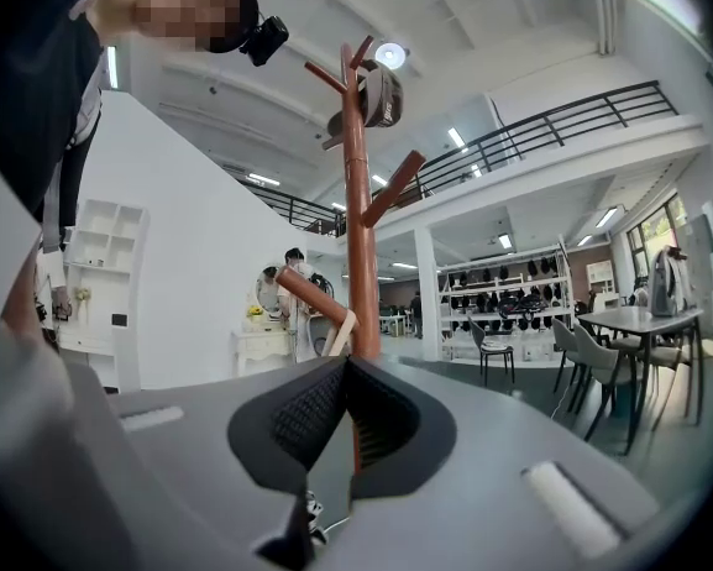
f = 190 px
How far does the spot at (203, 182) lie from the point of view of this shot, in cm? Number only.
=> 153.1
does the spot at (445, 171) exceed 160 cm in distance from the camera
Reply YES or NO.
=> YES
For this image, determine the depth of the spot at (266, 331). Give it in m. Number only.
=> 1.831
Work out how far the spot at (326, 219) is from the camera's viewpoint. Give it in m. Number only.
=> 4.886
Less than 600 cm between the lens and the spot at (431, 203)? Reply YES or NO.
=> YES
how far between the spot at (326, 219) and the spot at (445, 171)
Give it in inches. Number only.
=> 125.6
